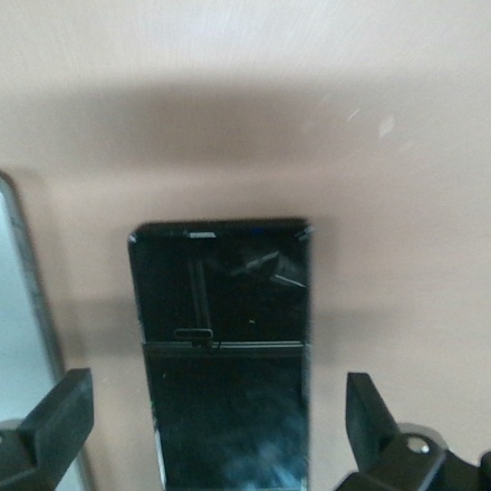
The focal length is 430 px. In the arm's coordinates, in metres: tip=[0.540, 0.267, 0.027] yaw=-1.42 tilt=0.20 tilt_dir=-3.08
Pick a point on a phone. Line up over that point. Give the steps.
Phone: pixel (222, 336)
Spot straight below the gripper: (226, 360)
Gap right in the picture ≈ -0.001 m
Gap up in the picture ≈ 0.011 m
Picture right, in the arm's axes = (cos(yaw), sin(yaw)) = (cos(-1.42), sin(-1.42)) = (0.150, -0.989)
Picture up, in the arm's axes = (-sin(yaw), cos(yaw)) = (0.989, 0.150)
Move = gap right × picture right + gap up × picture up = -0.001 × (0.150, -0.989) + 0.011 × (0.989, 0.150) = (0.011, 0.003) m
New position = tip + move = (0.540, 0.267) + (0.011, 0.003) = (0.551, 0.270) m
Length of the move = √(0.011² + 0.003²) = 0.011 m
Lined up already (within 0.02 m)? 0.011 < 0.02, so yes
